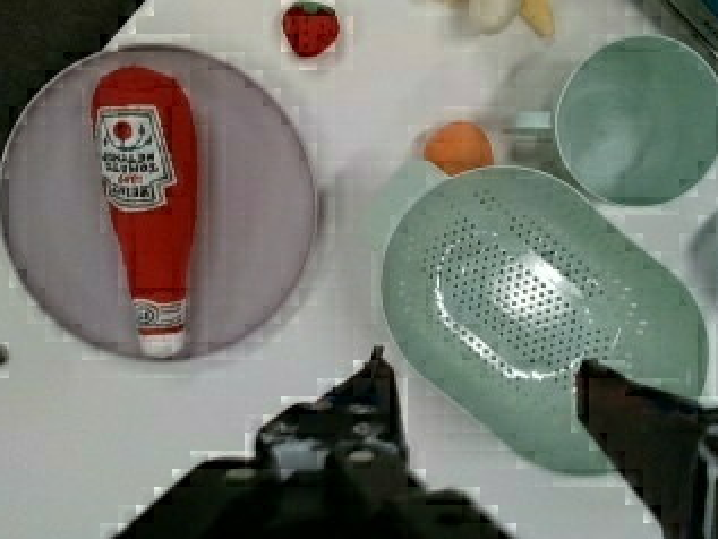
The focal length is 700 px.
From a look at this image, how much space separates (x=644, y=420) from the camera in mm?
151

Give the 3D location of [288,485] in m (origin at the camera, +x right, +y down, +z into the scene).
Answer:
(-0.011, 0.034, 0.110)

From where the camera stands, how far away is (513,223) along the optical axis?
536 mm

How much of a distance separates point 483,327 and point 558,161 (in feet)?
0.466

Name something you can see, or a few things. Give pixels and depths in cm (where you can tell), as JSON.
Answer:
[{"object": "strainer", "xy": [544, 304], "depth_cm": 54.8}, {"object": "orange", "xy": [458, 146]}, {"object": "round mint mug", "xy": [642, 121]}]

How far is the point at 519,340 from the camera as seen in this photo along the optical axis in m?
0.551

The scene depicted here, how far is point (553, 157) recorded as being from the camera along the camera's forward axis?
0.561 metres

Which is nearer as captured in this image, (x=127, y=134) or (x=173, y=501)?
(x=173, y=501)

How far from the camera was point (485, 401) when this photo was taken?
21.32 inches

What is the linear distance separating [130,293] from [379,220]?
0.201 metres

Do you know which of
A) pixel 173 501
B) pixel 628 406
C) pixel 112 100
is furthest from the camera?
pixel 112 100

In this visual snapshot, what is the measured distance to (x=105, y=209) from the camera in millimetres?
568

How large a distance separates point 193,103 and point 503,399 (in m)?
0.344

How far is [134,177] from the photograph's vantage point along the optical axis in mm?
509

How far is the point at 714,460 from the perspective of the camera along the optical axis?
0.122m

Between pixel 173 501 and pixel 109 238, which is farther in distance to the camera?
pixel 109 238

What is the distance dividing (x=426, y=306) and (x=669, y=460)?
407 mm

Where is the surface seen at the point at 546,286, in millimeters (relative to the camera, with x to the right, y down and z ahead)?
(146, 13, 546)
